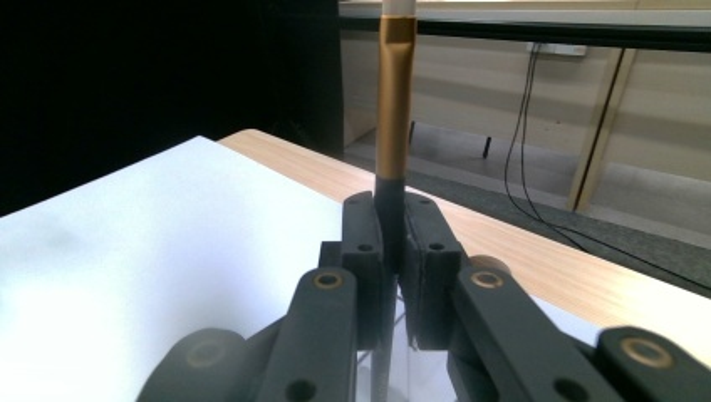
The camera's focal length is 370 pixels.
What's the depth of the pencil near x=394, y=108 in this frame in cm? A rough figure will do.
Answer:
about 8 centimetres
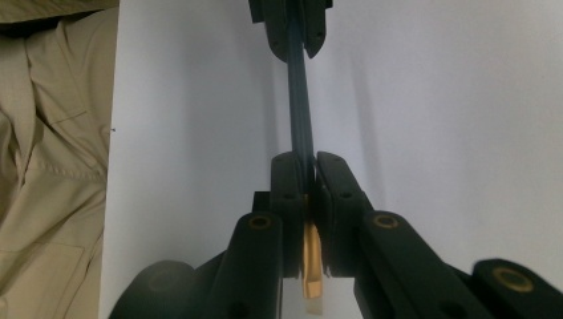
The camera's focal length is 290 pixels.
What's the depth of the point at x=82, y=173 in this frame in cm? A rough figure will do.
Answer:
about 28 centimetres
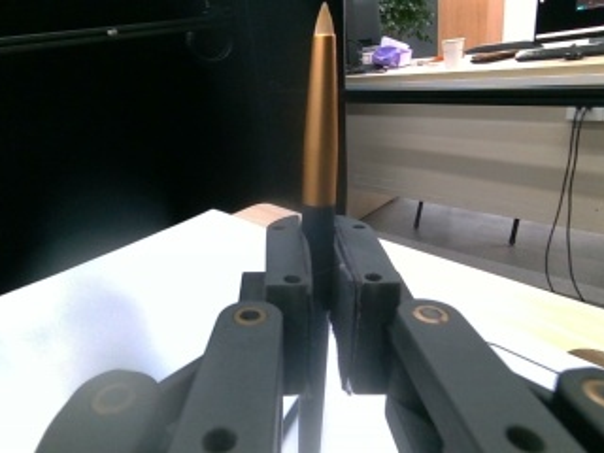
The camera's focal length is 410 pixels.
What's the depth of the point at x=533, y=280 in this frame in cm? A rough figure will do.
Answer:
about 152 centimetres
